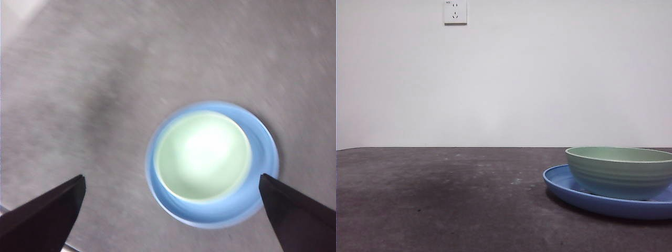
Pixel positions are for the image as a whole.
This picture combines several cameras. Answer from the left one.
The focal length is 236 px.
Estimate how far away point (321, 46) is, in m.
0.415
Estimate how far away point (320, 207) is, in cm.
8.7
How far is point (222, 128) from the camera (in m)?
0.377
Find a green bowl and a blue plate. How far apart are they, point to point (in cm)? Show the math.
Green bowl: pixel (204, 156), depth ≈ 39.8 cm
Blue plate: pixel (260, 137), depth ≈ 36.9 cm
Difference across the image ≈ 9.0 cm
Depth difference = 39.8 − 36.9 = 2.9 cm
Distance = √(difference across the image² + depth difference²) = √(9.0² + 2.9²) = 9.5 cm
